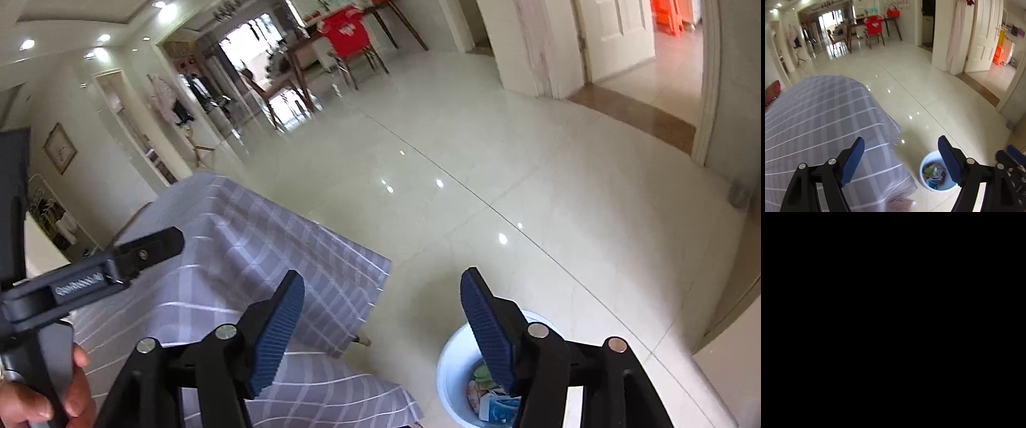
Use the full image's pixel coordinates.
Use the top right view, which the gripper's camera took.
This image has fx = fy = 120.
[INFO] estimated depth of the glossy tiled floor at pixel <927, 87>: 1.314 m
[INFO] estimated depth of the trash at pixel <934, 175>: 0.595 m
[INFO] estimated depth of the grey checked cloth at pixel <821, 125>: 0.185 m
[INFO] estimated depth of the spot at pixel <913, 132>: 0.928 m
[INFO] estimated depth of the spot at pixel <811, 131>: 0.176 m
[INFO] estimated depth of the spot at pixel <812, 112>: 0.213 m
